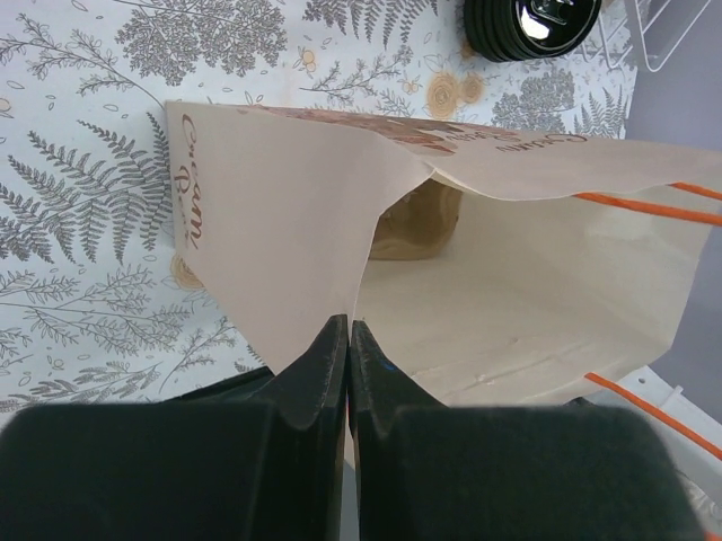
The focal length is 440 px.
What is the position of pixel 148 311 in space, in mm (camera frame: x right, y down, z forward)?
(-162, 29, 349)

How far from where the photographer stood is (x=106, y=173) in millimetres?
305

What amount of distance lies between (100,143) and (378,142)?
0.25 metres

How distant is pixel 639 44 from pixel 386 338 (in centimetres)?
38.4

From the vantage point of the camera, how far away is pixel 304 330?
16.3 centimetres

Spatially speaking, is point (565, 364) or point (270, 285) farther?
point (565, 364)

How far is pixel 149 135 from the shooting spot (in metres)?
0.31

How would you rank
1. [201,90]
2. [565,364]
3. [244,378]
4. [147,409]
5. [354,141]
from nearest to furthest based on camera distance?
1. [147,409]
2. [354,141]
3. [565,364]
4. [201,90]
5. [244,378]

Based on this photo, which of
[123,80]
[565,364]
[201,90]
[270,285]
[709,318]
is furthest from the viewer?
[709,318]

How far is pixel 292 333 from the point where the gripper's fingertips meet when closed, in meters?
0.03

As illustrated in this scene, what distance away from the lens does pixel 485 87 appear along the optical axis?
1.543 ft

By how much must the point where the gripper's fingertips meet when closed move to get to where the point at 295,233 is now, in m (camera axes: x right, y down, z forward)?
(-0.020, -0.033, 0.015)

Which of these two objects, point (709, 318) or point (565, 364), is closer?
point (565, 364)

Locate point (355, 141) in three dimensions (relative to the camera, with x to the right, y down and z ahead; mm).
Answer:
(1, -40, 133)

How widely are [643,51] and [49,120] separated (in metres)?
0.50

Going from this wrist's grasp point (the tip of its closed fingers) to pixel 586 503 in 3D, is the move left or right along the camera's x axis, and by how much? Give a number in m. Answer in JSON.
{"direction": "right", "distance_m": 0.017}

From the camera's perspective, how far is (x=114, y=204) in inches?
12.34

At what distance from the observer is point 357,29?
37.2 cm

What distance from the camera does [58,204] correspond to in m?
0.29

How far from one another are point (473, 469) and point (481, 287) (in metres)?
0.31

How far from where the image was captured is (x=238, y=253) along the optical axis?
0.688 ft

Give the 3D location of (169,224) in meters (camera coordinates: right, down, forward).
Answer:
(-0.140, -0.038, 0.339)

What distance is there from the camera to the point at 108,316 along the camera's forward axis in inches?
13.16

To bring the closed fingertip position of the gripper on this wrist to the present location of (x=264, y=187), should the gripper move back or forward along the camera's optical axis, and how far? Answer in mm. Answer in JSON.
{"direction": "forward", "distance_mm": 33}

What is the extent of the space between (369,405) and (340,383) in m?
0.01

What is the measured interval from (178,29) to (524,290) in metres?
0.30

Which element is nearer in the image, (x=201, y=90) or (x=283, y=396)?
(x=283, y=396)
